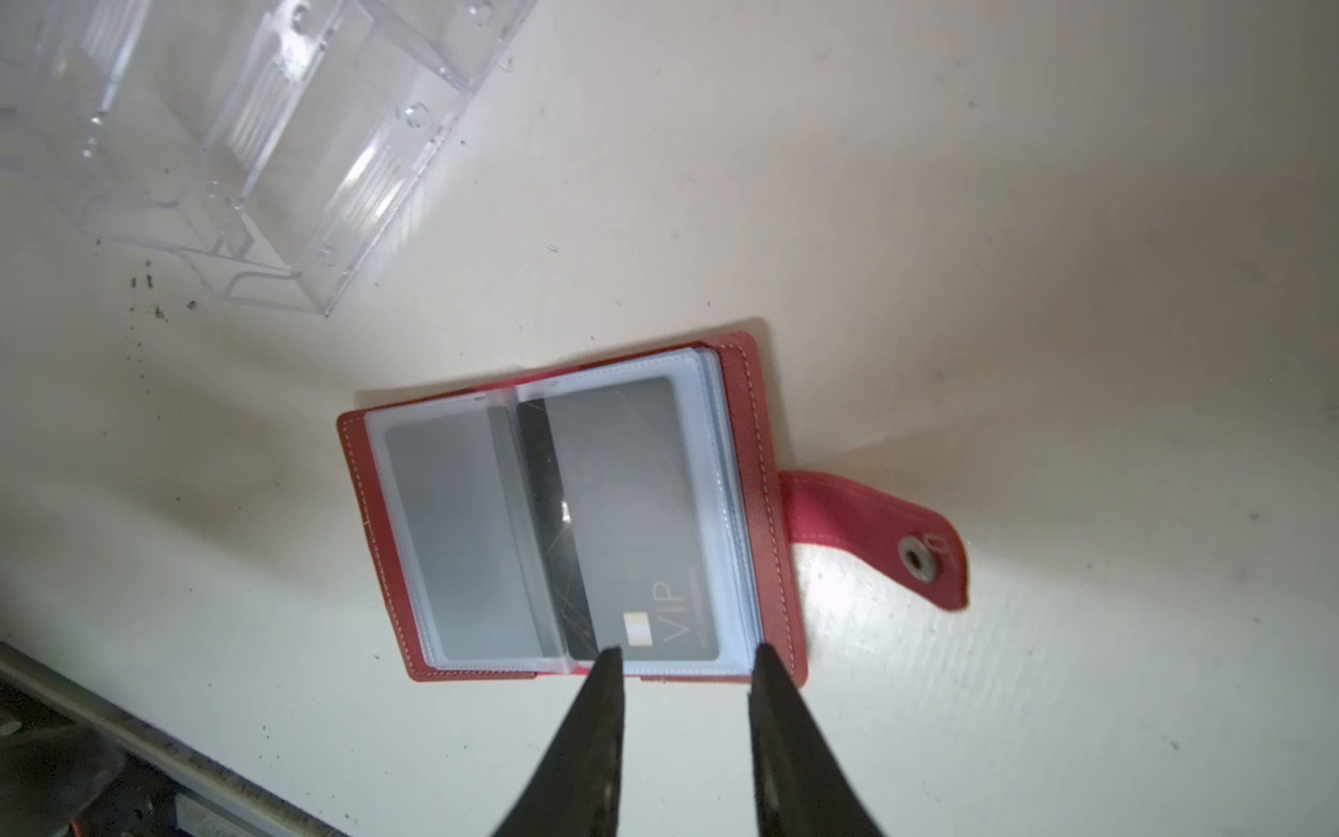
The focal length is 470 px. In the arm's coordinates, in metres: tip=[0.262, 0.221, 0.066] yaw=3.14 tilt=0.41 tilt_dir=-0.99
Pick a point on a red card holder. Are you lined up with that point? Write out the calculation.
Red card holder: at (802, 507)
Where the gripper would land: (722, 561)
Error right in the picture ≈ 0.024 m
Error up in the picture ≈ 0.019 m
Picture right, in the arm's axes = (cos(yaw), sin(yaw)) = (cos(3.14), sin(3.14)) = (-1.000, 0.002)
Picture up, in the arm's axes = (-sin(yaw), cos(yaw)) = (-0.002, -1.000)
Move = error right × picture right + error up × picture up = 0.024 × (-1.000, 0.002) + 0.019 × (-0.002, -1.000) = (-0.024, -0.019) m
Goal = tip + move = (0.262, 0.221) + (-0.024, -0.019) = (0.238, 0.202) m
Length of the move = √((-0.024)² + (-0.019)²) = 0.031 m
Lined up (within 0.02 m)? 0.031 ≥ 0.02, so no
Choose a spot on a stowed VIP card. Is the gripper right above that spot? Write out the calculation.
Stowed VIP card: at (602, 440)
Where the gripper would land: (722, 561)
Error right in the picture ≈ -0.038 m
Error up in the picture ≈ 0.035 m
Picture right, in the arm's axes = (cos(yaw), sin(yaw)) = (cos(3.14), sin(3.14)) = (-1.000, 0.002)
Picture up, in the arm's axes = (-sin(yaw), cos(yaw)) = (-0.002, -1.000)
Move = error right × picture right + error up × picture up = -0.038 × (-1.000, 0.002) + 0.035 × (-0.002, -1.000) = (0.038, -0.035) m
Goal = tip + move = (0.262, 0.221) + (0.038, -0.035) = (0.300, 0.186) m
Length of the move = √(0.038² + (-0.035)²) = 0.052 m
Lined up (within 0.02 m)? 0.052 ≥ 0.02, so no
